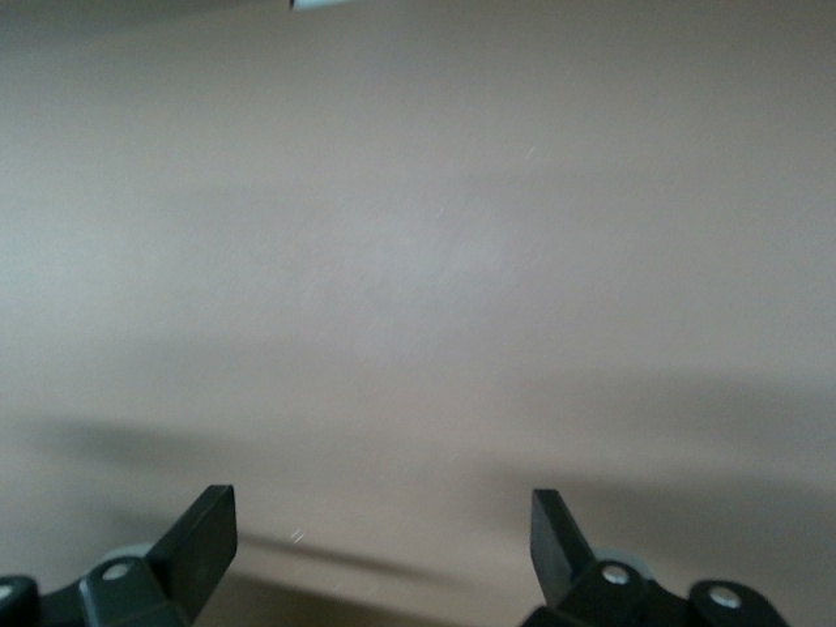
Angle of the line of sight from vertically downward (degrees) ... 19
